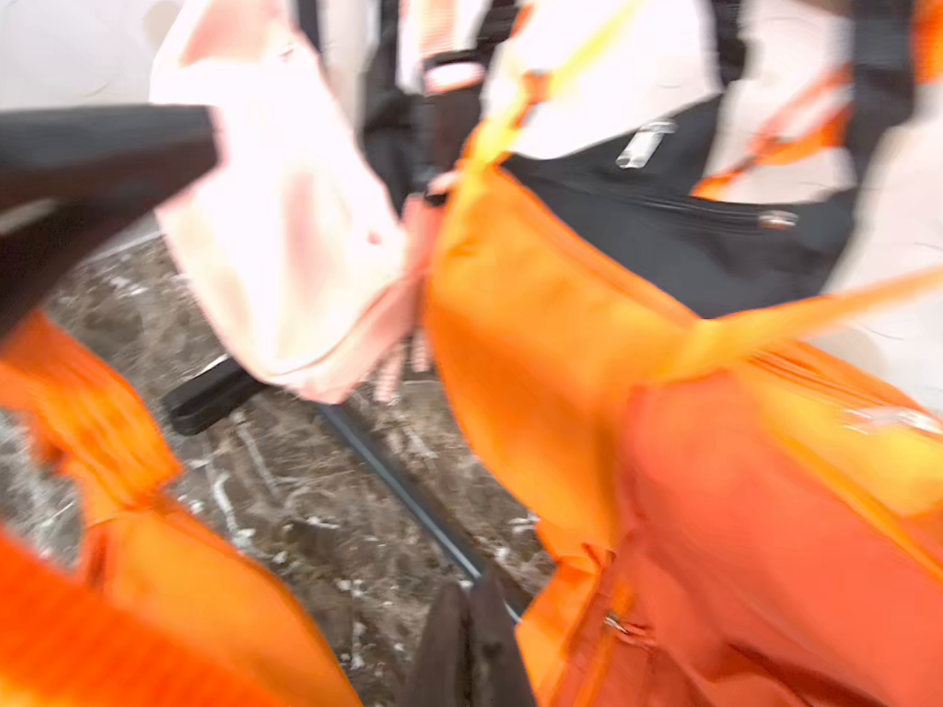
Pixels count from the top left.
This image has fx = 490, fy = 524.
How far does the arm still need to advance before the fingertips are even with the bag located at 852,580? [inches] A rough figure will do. Along where the gripper points, the separation between its tips and the bag located at 852,580 is 3 in.
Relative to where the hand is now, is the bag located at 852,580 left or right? The bag located at 852,580 is positioned to the gripper's right.
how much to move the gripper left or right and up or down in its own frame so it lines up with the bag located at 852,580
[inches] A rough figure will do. Aligning the claw with the bag located at 852,580 in the end effector's frame takes 7 in to the right and 4 in down.
